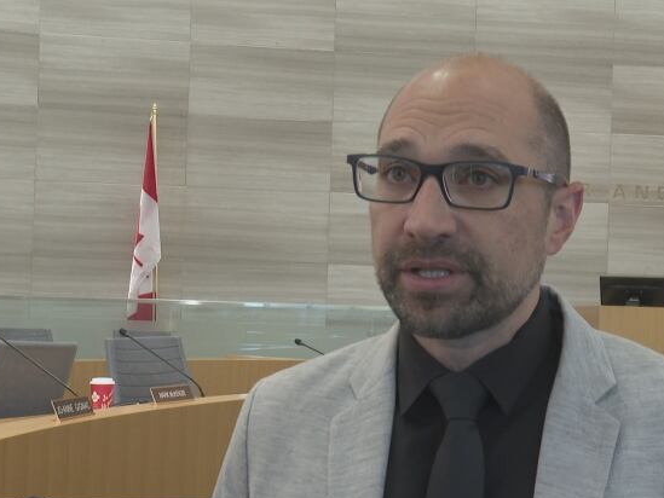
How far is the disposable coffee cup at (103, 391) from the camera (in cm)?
530.1
